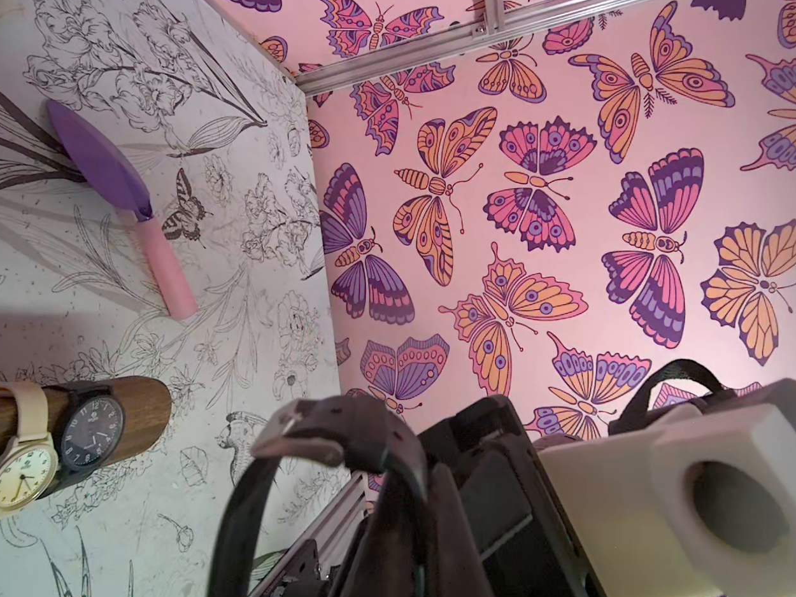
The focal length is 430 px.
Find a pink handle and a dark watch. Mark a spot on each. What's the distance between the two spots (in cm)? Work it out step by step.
Pink handle: at (167, 268), depth ≈ 42.3 cm
Dark watch: at (90, 422), depth ≈ 25.8 cm
Gap across the image ≈ 9.4 cm
Depth gap = 42.3 - 25.8 = 16.5 cm
Straight-line distance = √(gap across the image² + depth gap²) = √(9.4² + 16.5²) = 19.0 cm
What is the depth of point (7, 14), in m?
0.335
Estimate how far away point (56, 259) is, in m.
0.344
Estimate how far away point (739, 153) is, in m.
0.721
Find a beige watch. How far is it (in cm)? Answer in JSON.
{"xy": [22, 472], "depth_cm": 22.1}
